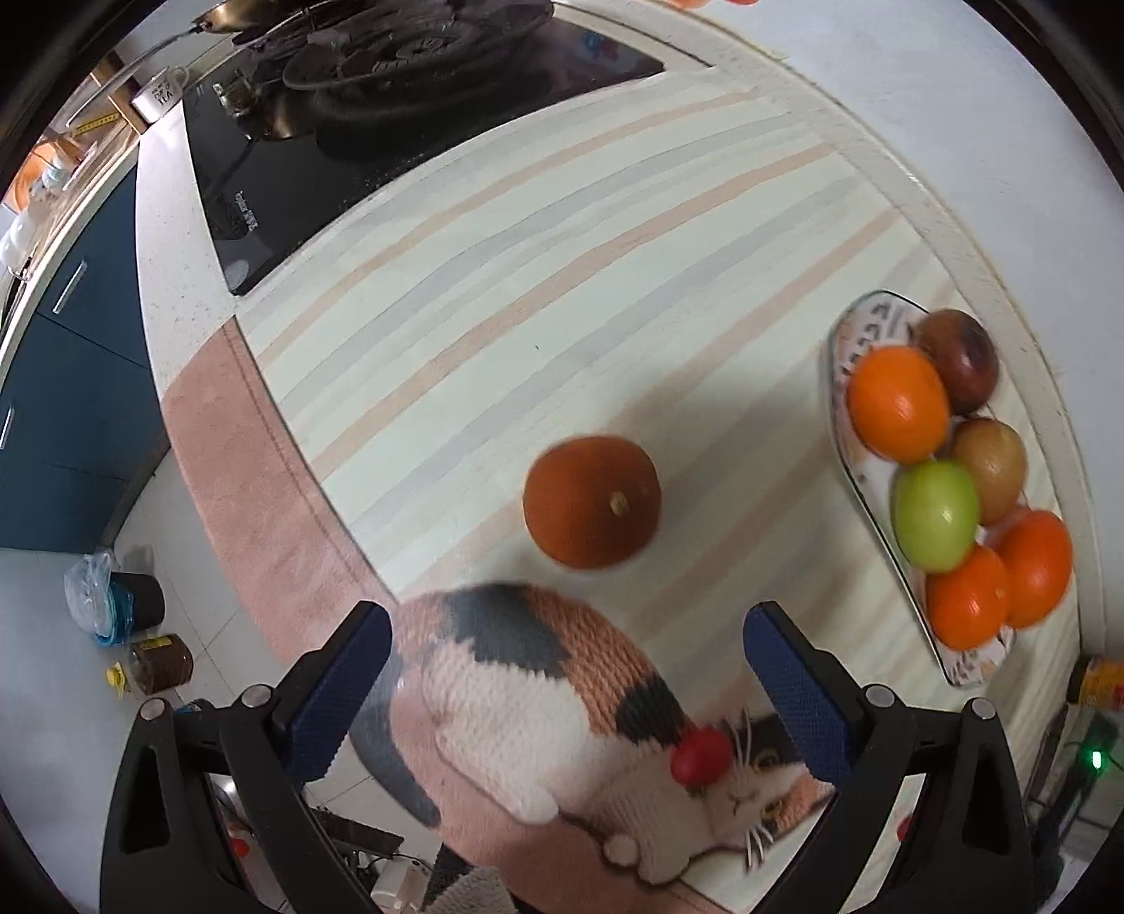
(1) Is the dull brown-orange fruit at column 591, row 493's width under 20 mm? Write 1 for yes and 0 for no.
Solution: 0
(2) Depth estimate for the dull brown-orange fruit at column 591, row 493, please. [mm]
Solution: about 145 mm
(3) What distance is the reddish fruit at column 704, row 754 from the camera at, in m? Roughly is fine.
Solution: about 0.16 m
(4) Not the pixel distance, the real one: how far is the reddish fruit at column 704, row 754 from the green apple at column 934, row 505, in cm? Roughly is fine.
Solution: about 16 cm
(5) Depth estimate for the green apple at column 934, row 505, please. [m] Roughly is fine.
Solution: about 0.15 m
